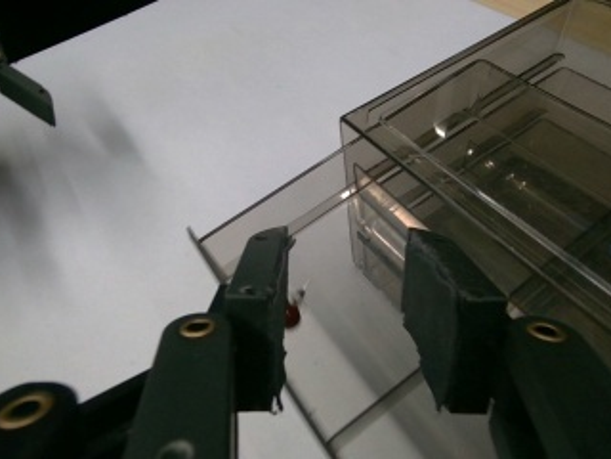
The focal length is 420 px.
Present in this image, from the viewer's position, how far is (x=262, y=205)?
0.143 m

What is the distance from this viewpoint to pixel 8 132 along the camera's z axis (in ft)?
1.190

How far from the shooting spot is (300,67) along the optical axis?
1.143 feet

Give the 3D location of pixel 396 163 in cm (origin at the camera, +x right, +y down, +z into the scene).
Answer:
(2.9, -2.1, 13.4)

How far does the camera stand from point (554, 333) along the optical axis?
0.217ft

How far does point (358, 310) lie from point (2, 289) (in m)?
0.226

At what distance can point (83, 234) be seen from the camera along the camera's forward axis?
0.280 meters

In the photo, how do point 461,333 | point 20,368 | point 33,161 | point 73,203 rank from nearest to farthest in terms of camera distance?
point 461,333, point 20,368, point 73,203, point 33,161

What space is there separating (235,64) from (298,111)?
9.6 centimetres

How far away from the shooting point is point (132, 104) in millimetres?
359

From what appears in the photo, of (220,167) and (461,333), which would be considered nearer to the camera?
(461,333)

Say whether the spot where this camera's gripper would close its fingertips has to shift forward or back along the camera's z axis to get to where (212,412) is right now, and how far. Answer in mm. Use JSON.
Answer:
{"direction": "back", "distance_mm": 62}

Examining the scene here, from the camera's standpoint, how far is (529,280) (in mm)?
111

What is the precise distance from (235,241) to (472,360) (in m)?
0.093

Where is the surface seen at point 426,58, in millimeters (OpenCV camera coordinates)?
(96, -135, 327)

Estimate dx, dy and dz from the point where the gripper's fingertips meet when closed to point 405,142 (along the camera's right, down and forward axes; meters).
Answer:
(0.025, -0.036, 0.027)

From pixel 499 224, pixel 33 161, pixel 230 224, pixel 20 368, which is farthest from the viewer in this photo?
pixel 33 161

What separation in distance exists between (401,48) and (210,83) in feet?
0.535

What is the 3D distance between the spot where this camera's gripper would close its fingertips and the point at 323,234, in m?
0.136

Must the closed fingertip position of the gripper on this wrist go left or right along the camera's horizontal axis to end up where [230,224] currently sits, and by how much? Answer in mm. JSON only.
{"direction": "left", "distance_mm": 34}

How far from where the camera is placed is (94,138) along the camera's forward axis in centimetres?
33.9

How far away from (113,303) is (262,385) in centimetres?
20.2

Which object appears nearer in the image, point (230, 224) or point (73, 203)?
point (230, 224)

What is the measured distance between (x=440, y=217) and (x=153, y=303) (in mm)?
181

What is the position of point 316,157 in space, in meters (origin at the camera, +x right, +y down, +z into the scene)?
(0.007, -0.049, 0.286)

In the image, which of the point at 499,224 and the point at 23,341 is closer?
the point at 499,224

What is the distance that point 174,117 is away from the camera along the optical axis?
0.337m
